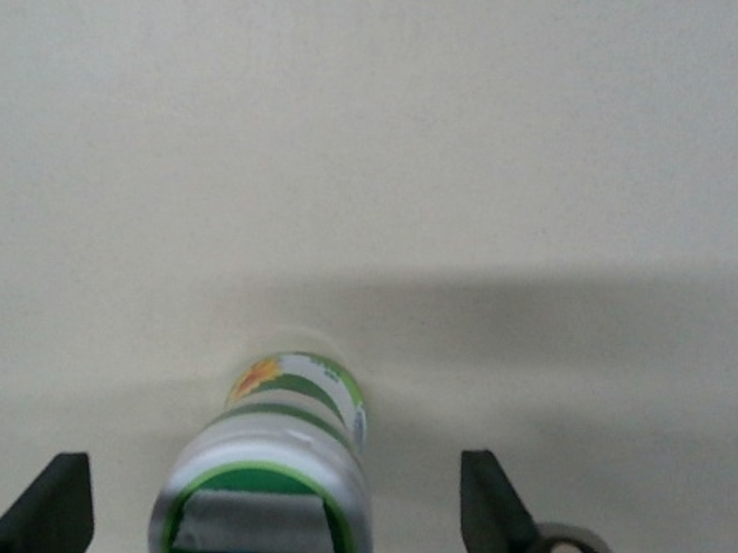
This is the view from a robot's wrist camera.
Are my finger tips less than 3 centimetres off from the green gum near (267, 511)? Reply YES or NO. YES.
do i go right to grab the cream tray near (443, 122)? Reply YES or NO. YES.
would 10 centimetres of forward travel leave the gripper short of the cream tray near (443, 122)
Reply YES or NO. NO.
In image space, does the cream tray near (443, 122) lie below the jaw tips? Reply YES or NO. NO.
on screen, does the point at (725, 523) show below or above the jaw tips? Below.
